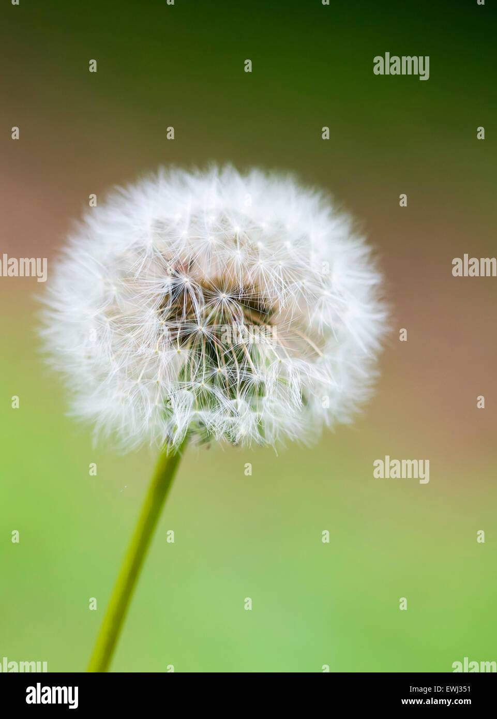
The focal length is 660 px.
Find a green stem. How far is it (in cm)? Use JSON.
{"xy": [133, 560], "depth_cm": 7.9}
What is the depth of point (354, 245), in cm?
10.3
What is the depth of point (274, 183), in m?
0.10
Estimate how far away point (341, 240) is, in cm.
10.3
